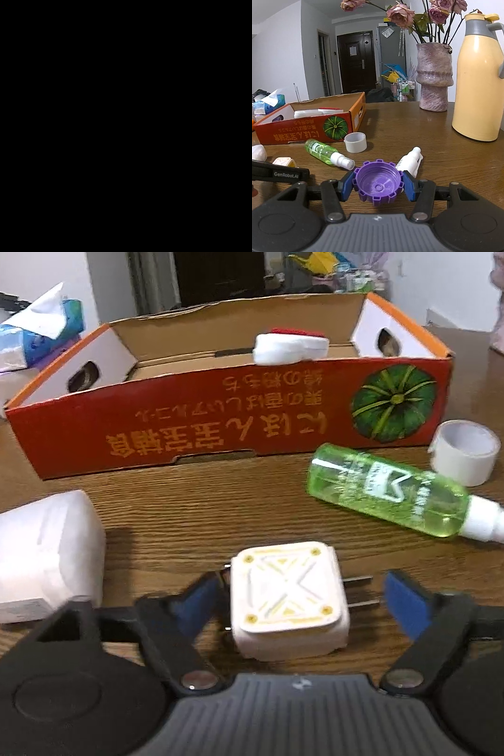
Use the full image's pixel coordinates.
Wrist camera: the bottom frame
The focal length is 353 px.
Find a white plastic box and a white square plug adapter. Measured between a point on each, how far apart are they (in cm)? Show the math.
White plastic box: at (31, 558), depth: about 12.6 cm
White square plug adapter: at (289, 591), depth: about 12.6 cm
Gap across the image: about 12.3 cm
Depth gap = 12.6 - 12.6 = 0.0 cm
Distance = sqrt(gap across the image^2 + depth gap^2) = sqrt(12.3^2 + 0.0^2) = 12.3 cm
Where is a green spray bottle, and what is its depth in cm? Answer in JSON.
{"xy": [399, 497], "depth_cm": 17.1}
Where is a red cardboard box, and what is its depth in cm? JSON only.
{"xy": [230, 427], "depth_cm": 21.9}
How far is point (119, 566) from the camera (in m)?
0.17
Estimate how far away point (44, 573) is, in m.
0.12
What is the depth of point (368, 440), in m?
0.24
